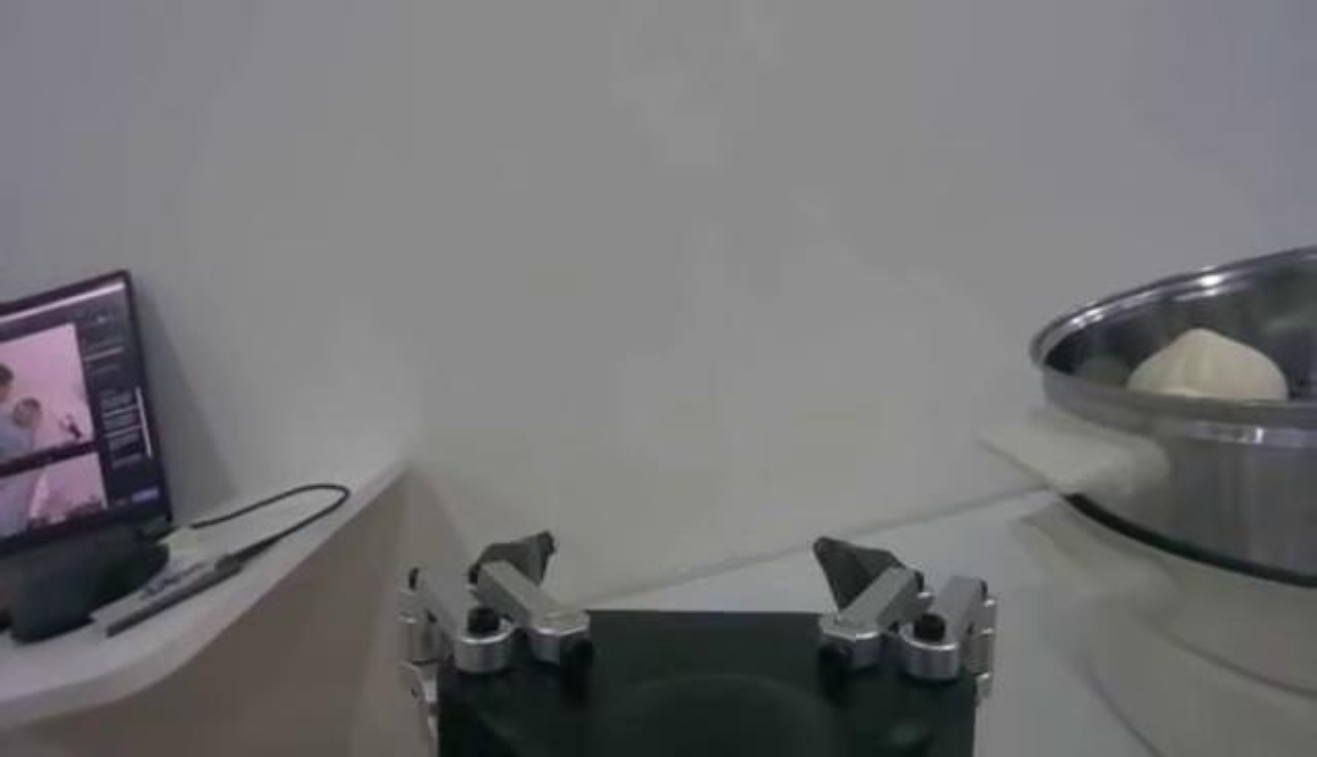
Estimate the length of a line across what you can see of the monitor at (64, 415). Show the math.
True size ≈ 23.8 cm
Edge pixels: (44, 296), (85, 531)
Size in the image = √((85 - 44)² + (531 - 296)²) = 239 px
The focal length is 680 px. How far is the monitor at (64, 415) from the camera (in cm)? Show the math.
Depth = focal length × true size / size in the image = 680 × 23.8 / 239 = 67.7 cm
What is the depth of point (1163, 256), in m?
0.617
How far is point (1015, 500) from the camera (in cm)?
63.9
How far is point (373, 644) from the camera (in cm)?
72.8
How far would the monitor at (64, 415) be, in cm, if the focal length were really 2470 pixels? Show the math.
Depth = focal length × true size / size in the image = 2470 × 23.8 / 239 = 246.0 cm
